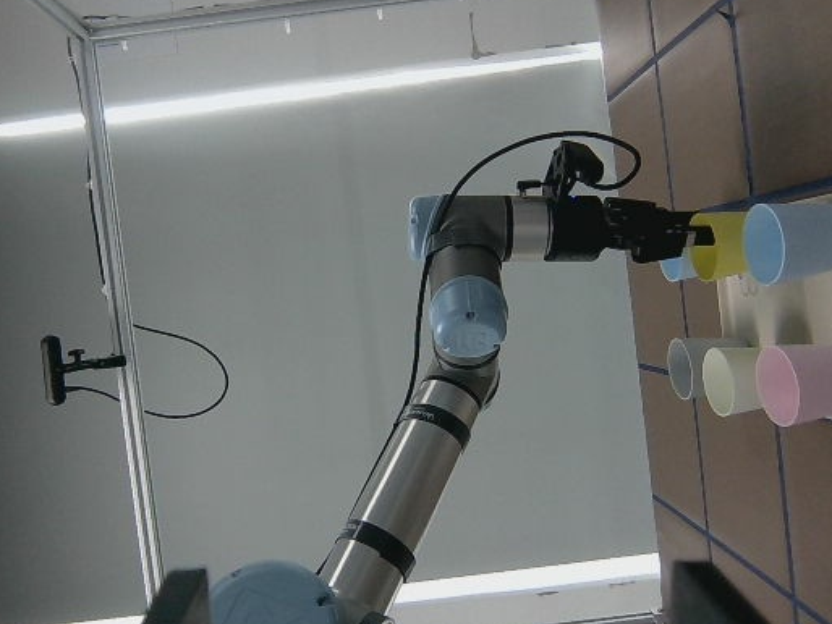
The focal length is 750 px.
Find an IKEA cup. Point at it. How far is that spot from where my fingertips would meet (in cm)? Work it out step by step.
Where the fingertips would meet: at (436, 588), depth: about 16.0 cm
IKEA cup: at (810, 383), depth: about 66.8 cm
Ahead = object depth - fingertip depth = 66.8 - 16.0 = 50.8 cm
Right of the fingertips: about 36.8 cm
Down from the fingertips: about 0.9 cm
Straight-line distance = sqrt(ahead^2 + right^2 + down^2) = sqrt(50.8^2 + 36.8^2 + 0.9^2) = 62.7 cm
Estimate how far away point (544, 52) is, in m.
2.163
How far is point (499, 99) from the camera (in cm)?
217.7
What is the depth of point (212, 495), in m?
2.238
